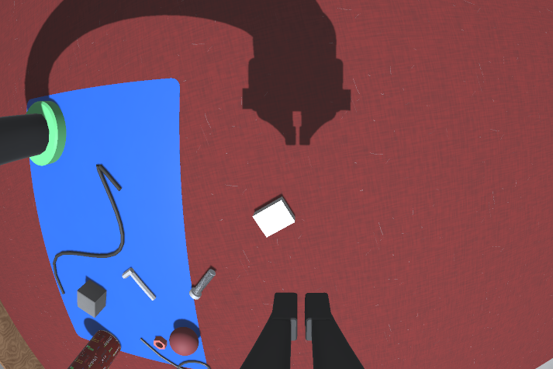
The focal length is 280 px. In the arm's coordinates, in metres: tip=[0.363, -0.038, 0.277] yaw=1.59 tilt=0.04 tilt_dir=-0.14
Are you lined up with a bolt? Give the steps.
Bolt: at (202, 284)
Going straight down, the gripper lands at: (300, 190)
Error right in the picture ≈ -0.120 m
Error up in the picture ≈ -0.119 m
Picture right, in the arm's axes = (cos(yaw), sin(yaw)) = (cos(1.59), sin(1.59)) = (-0.019, 1.000)
Picture up, in the arm's axes = (-sin(yaw), cos(yaw)) = (-1.000, -0.019)
Move = error right × picture right + error up × picture up = -0.120 × (-0.019, 1.000) + (-0.119) × (-1.000, -0.019) = (0.121, -0.118) m
New position = tip + move = (0.363, -0.038) + (0.121, -0.118) = (0.484, -0.156) m
Distance to move = √(0.121² + (-0.118)²) = 0.169 m
Lined up (within 0.02 m)? 0.169 ≥ 0.02, so no
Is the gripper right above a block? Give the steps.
Block: at (274, 217)
Going straight down, the gripper lands at: (300, 190)
Error right in the picture ≈ -0.028 m
Error up in the picture ≈ -0.025 m
Picture right, in the arm's axes = (cos(yaw), sin(yaw)) = (cos(1.59), sin(1.59)) = (-0.019, 1.000)
Picture up, in the arm's axes = (-sin(yaw), cos(yaw)) = (-1.000, -0.019)
Move = error right × picture right + error up × picture up = -0.028 × (-0.019, 1.000) + (-0.025) × (-1.000, -0.019) = (0.026, -0.028) m
New position = tip + move = (0.363, -0.038) + (0.026, -0.028) = (0.389, -0.066) m
Distance to move = √(0.026² + (-0.028)²) = 0.038 m
Lined up (within 0.02 m)? 0.038 ≥ 0.02, so no
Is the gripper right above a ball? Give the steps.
Ball: at (184, 341)
Going straight down, the gripper lands at: (300, 190)
Error right in the picture ≈ -0.154 m
Error up in the picture ≈ -0.201 m
Picture right, in the arm's axes = (cos(yaw), sin(yaw)) = (cos(1.59), sin(1.59)) = (-0.019, 1.000)
Picture up, in the arm's axes = (-sin(yaw), cos(yaw)) = (-1.000, -0.019)
Move = error right × picture right + error up × picture up = -0.154 × (-0.019, 1.000) + (-0.201) × (-1.000, -0.019) = (0.204, -0.150) m
New position = tip + move = (0.363, -0.038) + (0.204, -0.150) = (0.567, -0.188) m
Distance to move = √(0.204² + (-0.150)²) = 0.253 m
Lined up (within 0.02 m)? 0.253 ≥ 0.02, so no
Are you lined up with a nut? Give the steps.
Nut: at (160, 342)
Going straight down, the gripper lands at: (300, 190)
Error right in the picture ≈ -0.220 m
Error up in the picture ≈ -0.252 m
Picture right, in the arm's axes = (cos(yaw), sin(yaw)) = (cos(1.59), sin(1.59)) = (-0.019, 1.000)
Picture up, in the arm's axes = (-sin(yaw), cos(yaw)) = (-1.000, -0.019)
Move = error right × picture right + error up × picture up = -0.220 × (-0.019, 1.000) + (-0.252) × (-1.000, -0.019) = (0.256, -0.215) m
New position = tip + move = (0.363, -0.038) + (0.256, -0.215) = (0.619, -0.253) m
Distance to move = √(0.256² + (-0.215)²) = 0.334 m
Lined up (within 0.02 m)? 0.334 ≥ 0.02, so no
